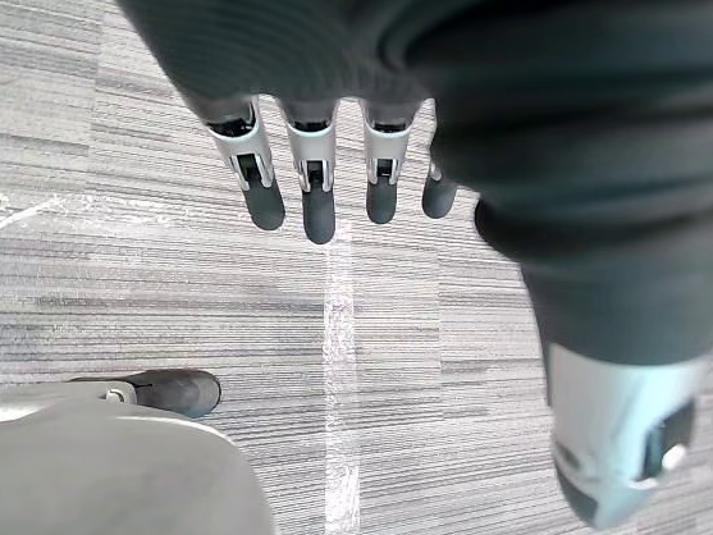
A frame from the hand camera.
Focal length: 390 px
(1) the camera and the spot at pixel 41,95 less than 0.2 m apart? Return JSON.
Solution: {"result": false}
(2) How far is the spot at pixel 640,196 from me, looking through this camera, in m? Return JSON.
Solution: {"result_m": 0.046}
(3) quick q: the spot at pixel 503,458 under 0.3 m from the cam? Return JSON.
Solution: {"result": false}
